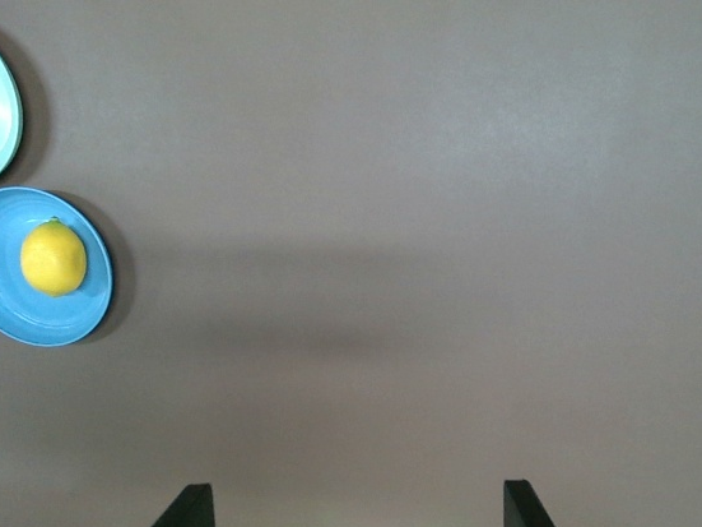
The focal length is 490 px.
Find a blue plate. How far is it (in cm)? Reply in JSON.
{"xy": [40, 319], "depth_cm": 62.9}
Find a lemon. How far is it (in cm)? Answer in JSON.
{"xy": [54, 255], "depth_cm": 56.0}
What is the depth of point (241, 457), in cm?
66.8
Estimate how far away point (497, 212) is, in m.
0.57
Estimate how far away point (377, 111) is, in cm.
54.9
